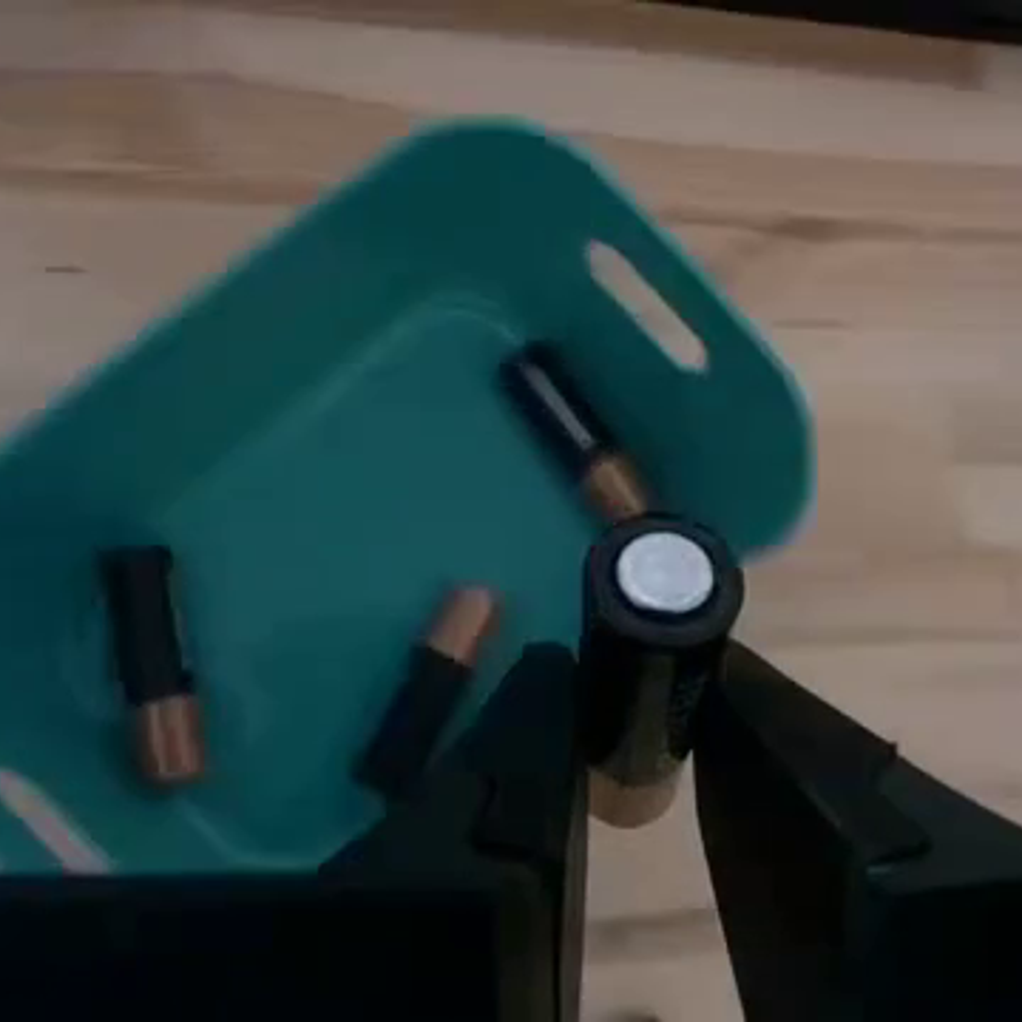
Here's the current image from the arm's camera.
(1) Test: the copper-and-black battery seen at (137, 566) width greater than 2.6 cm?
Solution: No.
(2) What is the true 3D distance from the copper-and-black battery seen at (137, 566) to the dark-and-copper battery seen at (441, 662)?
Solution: ~6.5 cm.
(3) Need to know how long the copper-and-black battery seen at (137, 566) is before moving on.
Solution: ~4.7 cm.
